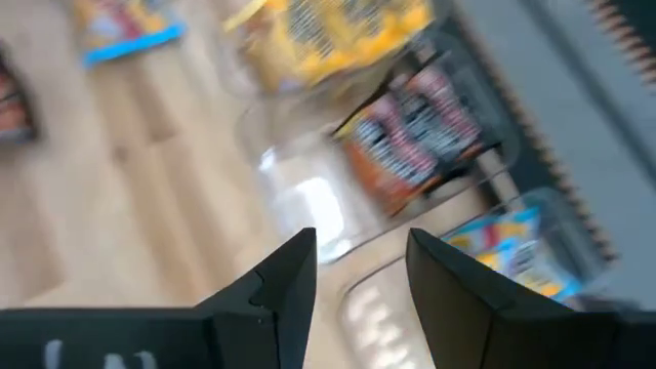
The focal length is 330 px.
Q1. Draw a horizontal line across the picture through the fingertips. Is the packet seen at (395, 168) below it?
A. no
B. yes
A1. A

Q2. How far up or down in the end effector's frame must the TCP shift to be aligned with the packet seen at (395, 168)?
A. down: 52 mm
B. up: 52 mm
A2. A

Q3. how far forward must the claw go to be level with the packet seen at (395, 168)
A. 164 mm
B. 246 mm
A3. B

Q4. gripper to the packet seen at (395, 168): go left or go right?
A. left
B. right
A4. B

